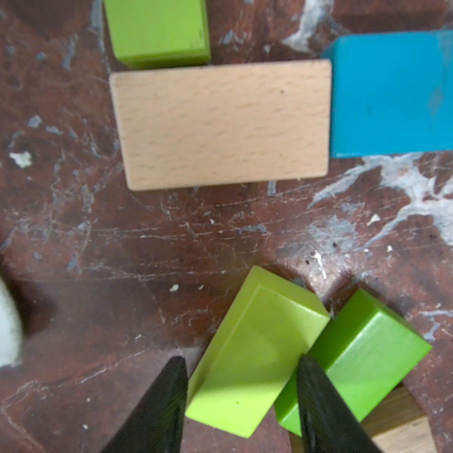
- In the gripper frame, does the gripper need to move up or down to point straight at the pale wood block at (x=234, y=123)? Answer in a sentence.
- Shift up.
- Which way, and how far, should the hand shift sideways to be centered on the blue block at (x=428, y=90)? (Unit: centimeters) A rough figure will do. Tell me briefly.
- Something like 5 centimeters to the right.
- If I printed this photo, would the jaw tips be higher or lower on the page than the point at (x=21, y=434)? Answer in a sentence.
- The jaw tips are higher in the photo.
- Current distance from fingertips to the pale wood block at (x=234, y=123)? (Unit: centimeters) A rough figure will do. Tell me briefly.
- About 8 centimeters straight-line.
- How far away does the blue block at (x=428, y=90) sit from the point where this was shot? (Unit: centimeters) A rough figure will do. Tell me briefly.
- 7 centimeters.
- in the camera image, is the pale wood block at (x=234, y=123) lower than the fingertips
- No.
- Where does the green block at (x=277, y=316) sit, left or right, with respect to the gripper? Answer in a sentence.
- I'm going with right.
